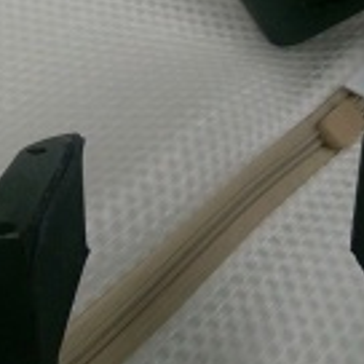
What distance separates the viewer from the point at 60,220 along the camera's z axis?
8.4 cm

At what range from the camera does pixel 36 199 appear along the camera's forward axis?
0.260 ft

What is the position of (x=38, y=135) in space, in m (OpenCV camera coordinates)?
(-0.042, -0.014, 0.167)

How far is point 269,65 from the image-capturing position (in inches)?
7.47

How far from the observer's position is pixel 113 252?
0.152 m

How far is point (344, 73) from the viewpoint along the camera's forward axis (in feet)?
0.621

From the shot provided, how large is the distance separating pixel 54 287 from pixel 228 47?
129 mm

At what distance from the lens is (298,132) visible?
0.591ft

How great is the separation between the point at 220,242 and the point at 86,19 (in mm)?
88

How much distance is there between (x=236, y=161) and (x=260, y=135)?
0.043 feet

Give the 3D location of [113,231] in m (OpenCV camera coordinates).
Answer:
(-0.018, 0.013, 0.155)

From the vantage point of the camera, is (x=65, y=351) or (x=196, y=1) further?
(x=196, y=1)

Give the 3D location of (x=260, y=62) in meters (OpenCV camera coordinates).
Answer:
(0.026, -0.039, 0.190)

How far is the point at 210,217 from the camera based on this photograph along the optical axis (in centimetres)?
16.1

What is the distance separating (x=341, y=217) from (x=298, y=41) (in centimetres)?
5.7

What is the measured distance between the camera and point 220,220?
0.161m

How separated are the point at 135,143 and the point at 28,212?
0.094 m

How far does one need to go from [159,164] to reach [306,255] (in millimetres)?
48

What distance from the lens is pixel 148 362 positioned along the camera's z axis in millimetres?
141
